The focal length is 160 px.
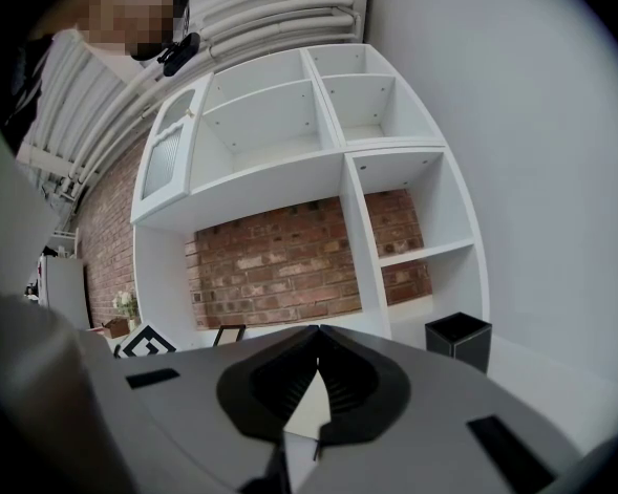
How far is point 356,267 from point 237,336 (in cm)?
47.7

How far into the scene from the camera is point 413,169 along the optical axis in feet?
1.25

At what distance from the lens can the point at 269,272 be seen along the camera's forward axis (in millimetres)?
626

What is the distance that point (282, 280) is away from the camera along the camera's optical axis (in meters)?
0.62

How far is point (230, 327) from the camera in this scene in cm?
53.6

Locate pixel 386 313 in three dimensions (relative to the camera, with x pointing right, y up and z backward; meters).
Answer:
(0.150, -0.130, -0.276)

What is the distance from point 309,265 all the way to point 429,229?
1.464ft

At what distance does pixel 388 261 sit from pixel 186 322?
2.486 feet

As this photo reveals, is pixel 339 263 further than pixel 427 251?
Yes

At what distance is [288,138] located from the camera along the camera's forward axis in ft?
1.99

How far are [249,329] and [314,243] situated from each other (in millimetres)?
410

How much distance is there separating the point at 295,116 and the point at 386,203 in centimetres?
49.7

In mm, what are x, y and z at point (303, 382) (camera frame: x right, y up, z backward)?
(-4, -88, -85)

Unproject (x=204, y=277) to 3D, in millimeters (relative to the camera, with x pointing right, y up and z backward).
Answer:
(-489, -140, -663)

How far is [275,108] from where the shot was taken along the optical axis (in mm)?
451

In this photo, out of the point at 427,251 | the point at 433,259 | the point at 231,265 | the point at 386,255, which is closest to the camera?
the point at 427,251

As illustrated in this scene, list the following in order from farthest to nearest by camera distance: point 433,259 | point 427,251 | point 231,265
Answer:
1. point 231,265
2. point 433,259
3. point 427,251

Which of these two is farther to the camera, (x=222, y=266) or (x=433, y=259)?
(x=222, y=266)

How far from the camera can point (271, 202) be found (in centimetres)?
52.0

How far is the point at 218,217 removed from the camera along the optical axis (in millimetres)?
543

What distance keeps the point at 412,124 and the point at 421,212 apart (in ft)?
0.96

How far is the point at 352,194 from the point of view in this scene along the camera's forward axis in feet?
1.13

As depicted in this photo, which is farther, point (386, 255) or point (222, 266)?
point (222, 266)
